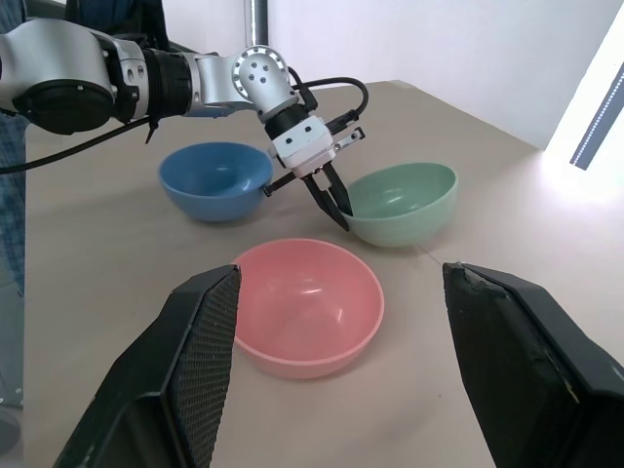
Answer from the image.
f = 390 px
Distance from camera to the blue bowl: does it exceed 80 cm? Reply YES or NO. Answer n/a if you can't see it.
NO
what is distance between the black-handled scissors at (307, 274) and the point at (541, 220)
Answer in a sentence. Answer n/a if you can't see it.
n/a
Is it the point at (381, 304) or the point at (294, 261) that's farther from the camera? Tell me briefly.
Looks like the point at (294, 261).
